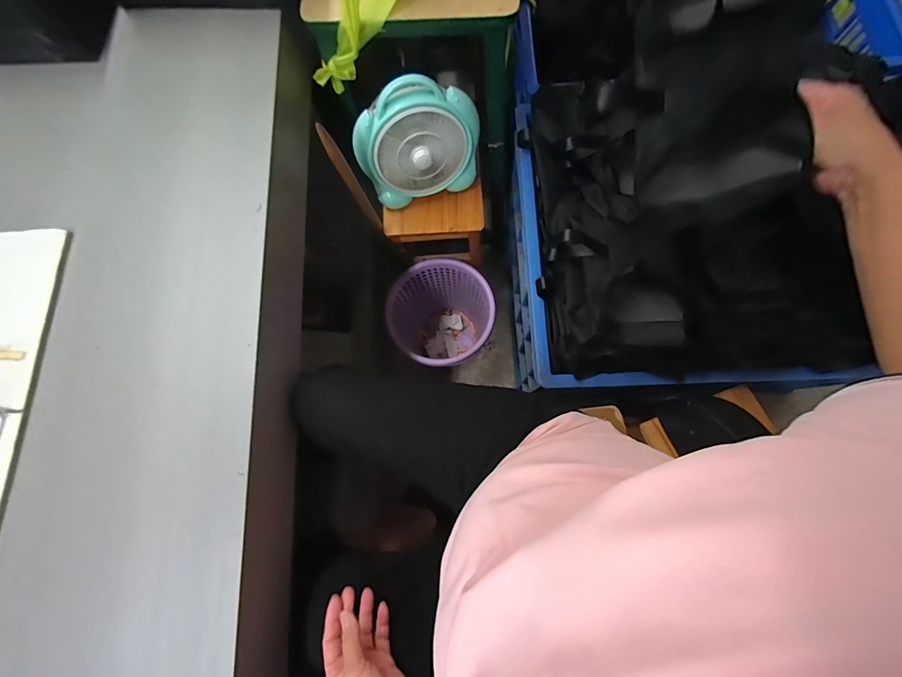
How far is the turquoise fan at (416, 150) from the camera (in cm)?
75.7
